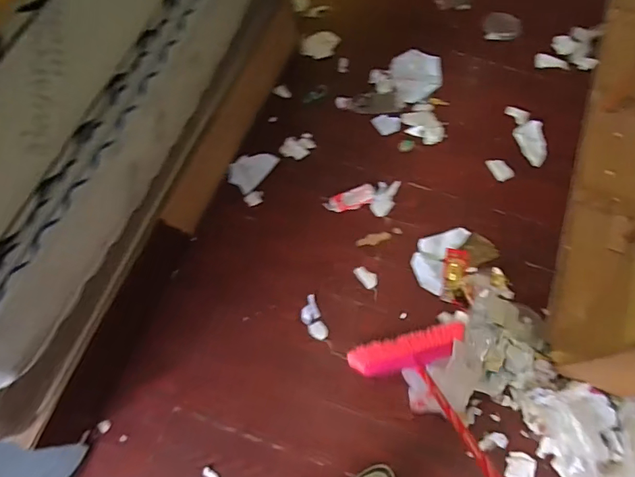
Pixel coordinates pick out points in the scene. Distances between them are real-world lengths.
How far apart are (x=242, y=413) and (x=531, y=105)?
146.7 cm

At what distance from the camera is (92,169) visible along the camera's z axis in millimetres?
905

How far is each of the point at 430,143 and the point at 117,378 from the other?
3.925ft

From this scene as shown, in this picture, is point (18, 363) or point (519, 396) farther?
point (519, 396)

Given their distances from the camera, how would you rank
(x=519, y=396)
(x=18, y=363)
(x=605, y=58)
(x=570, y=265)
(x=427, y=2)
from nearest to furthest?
(x=18, y=363), (x=519, y=396), (x=570, y=265), (x=605, y=58), (x=427, y=2)

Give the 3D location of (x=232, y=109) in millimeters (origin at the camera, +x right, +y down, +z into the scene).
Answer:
(-269, -413, 1494)

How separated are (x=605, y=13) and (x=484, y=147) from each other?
813 mm

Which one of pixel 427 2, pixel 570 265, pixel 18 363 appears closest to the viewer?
pixel 18 363

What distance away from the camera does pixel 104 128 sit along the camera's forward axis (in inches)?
35.69

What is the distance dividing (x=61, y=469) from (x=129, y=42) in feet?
3.44

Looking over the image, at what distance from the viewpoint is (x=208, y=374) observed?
52.29 inches

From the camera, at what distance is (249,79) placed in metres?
1.54

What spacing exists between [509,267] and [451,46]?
0.94 metres

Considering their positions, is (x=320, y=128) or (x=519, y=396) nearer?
(x=519, y=396)

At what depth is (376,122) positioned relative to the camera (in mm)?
1612

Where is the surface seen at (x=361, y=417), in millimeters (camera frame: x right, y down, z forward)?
(122, 486, 1237)

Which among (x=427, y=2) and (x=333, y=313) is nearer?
(x=333, y=313)

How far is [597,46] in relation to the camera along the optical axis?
1.62 m

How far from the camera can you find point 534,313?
1.32 metres

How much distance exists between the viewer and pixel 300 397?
1274 millimetres

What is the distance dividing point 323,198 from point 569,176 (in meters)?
0.83

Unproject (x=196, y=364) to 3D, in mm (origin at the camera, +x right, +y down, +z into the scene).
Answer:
(-341, 358, 1333)

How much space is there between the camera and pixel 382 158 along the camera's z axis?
5.068ft
